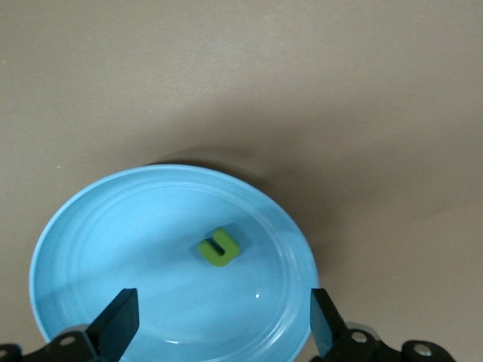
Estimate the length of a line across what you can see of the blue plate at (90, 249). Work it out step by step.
Physical size ≈ 18.6 cm
Edges: (32, 263), (315, 263)
Size in pixels = 315 - 32 = 283 px
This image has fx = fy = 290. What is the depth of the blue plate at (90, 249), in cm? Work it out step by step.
Distance from the camera = focal length × physical size / size in pixels = 290 × 18.6 / 283 = 19.1 cm
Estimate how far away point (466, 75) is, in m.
0.19
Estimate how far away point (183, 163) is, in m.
0.20
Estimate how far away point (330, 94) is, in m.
0.19
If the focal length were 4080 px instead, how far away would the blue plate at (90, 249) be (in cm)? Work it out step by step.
Distance from the camera = focal length × physical size / size in pixels = 4080 × 18.6 / 283 = 268.2 cm
